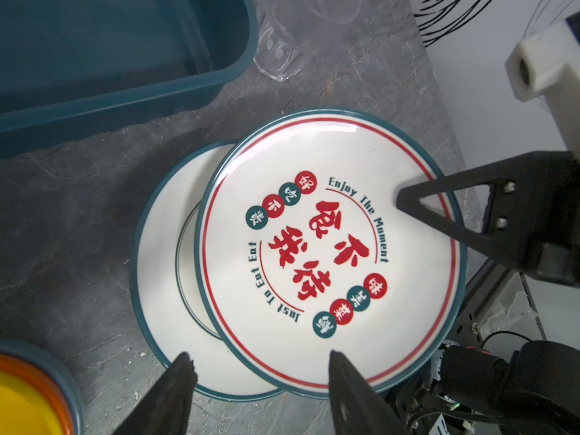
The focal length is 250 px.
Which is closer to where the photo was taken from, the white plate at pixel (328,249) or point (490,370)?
That would be the white plate at pixel (328,249).
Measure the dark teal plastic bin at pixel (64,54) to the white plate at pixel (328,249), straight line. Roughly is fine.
Estimated: 25 centimeters.
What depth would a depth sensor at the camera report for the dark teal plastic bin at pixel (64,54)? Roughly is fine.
Looks like 17 centimeters.
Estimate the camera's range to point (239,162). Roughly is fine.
Depth: 19 centimeters.
